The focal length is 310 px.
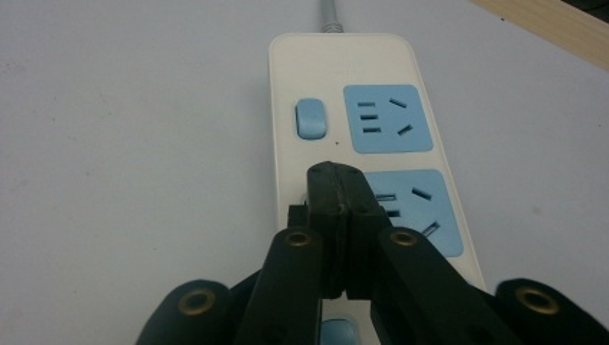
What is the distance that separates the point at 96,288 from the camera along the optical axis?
0.12 m

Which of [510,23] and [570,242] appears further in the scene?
[510,23]

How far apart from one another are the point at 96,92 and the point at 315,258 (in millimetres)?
155

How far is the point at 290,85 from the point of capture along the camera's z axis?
5.32 inches

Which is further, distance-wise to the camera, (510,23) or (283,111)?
(510,23)

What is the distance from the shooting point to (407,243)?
69 mm

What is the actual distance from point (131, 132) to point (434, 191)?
0.458 feet

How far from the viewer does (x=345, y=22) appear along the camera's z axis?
0.20 meters

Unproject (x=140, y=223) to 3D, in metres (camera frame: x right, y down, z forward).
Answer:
(-0.070, 0.022, 0.133)

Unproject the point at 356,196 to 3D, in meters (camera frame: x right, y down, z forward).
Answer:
(0.014, 0.006, 0.081)

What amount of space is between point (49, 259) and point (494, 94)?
0.775 ft

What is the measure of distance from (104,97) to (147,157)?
0.143 ft

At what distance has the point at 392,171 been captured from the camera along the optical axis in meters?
0.12

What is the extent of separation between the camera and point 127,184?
0.459ft

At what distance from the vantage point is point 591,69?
199mm

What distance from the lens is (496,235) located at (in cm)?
14.6

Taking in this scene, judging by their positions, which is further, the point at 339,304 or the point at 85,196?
the point at 85,196

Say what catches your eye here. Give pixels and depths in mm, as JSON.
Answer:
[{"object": "strip", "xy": [345, 74], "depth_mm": 140}]
